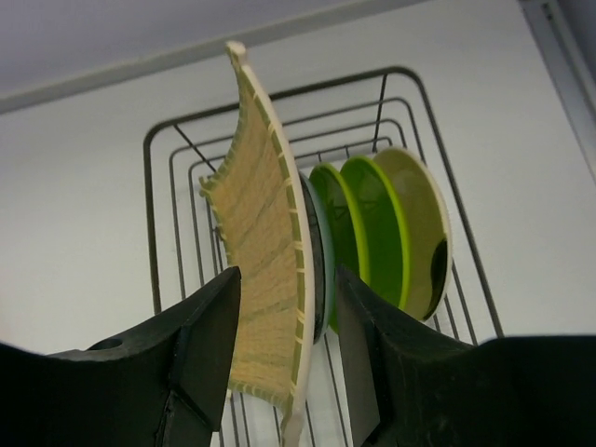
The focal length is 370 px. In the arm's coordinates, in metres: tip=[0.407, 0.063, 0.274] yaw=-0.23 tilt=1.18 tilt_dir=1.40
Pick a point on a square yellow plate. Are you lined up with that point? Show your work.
Square yellow plate: at (265, 233)
Where the gripper would land if lowered vertically: (298, 284)
Offset right in the picture ≈ -0.032 m
Offset up in the picture ≈ 0.046 m
Picture right, in the arm's axes = (cos(yaw), sin(yaw)) = (cos(-0.23), sin(-0.23)) = (0.974, -0.228)
Picture up, in the arm's axes = (-sin(yaw), cos(yaw)) = (0.228, 0.974)
Move = offset right * picture right + offset up * picture up = -0.032 * (0.974, -0.228) + 0.046 * (0.228, 0.974) = (-0.021, 0.052) m
New position = tip + move = (0.407, 0.063) + (-0.021, 0.052) = (0.386, 0.115) m
Length of the move = sqrt((-0.021)^2 + 0.052^2) = 0.056 m
Lined up (within 0.02 m)? 0.056 >= 0.02, so no
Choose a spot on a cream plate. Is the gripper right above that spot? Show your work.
Cream plate: at (421, 219)
Where the gripper would land if lowered vertically: (298, 284)
Offset right in the picture ≈ 0.075 m
Offset up in the picture ≈ 0.052 m
Picture right, in the arm's axes = (cos(yaw), sin(yaw)) = (cos(-0.23), sin(-0.23)) = (0.974, -0.228)
Picture up, in the arm's axes = (-sin(yaw), cos(yaw)) = (0.228, 0.974)
Move = offset right * picture right + offset up * picture up = 0.075 * (0.974, -0.228) + 0.052 * (0.228, 0.974) = (0.085, 0.034) m
New position = tip + move = (0.407, 0.063) + (0.085, 0.034) = (0.492, 0.097) m
Length of the move = sqrt(0.085^2 + 0.034^2) = 0.092 m
Lined up (within 0.02 m)? 0.092 >= 0.02, so no
